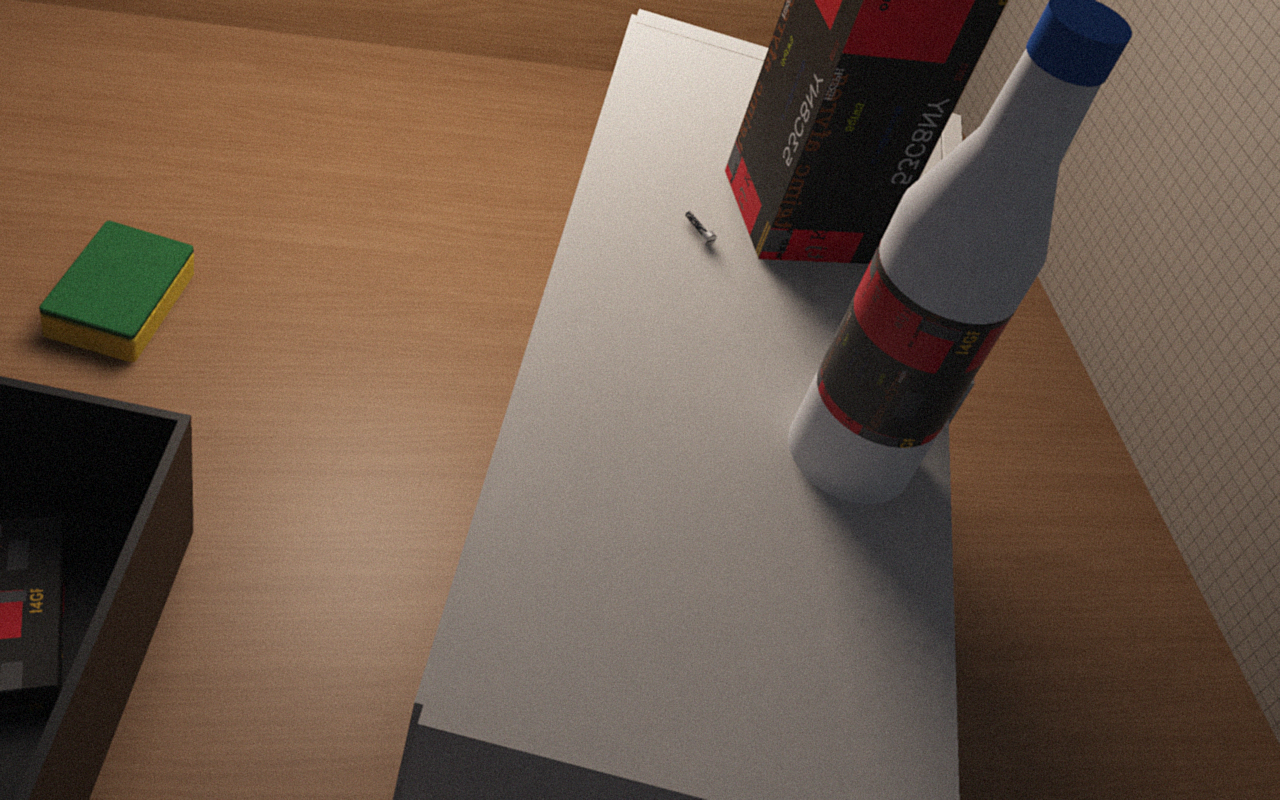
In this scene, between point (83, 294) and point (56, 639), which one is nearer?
point (56, 639)

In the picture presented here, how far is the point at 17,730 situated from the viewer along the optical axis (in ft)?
2.446

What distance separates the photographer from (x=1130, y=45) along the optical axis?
117.5cm

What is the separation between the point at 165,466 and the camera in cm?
75.2

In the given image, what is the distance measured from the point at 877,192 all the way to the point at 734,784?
32.3 centimetres

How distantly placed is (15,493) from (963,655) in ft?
2.203

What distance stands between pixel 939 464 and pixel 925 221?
161 millimetres

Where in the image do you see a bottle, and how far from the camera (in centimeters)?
(952, 268), 47.8 centimeters

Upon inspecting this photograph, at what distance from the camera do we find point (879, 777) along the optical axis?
0.484 metres

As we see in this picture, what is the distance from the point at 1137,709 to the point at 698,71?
57.3 centimetres

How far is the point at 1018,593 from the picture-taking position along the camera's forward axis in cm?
100.7

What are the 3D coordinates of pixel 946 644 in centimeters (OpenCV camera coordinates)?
(12.8, 10.2, 53.4)

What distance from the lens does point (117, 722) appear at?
0.761m

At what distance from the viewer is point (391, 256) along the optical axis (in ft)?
3.590

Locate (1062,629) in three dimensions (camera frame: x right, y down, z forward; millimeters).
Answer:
(327, 178, 993)

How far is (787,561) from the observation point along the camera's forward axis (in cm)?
54.4

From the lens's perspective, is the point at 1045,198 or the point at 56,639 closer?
the point at 1045,198

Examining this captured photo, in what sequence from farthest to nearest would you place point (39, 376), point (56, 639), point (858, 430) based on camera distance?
point (39, 376)
point (56, 639)
point (858, 430)
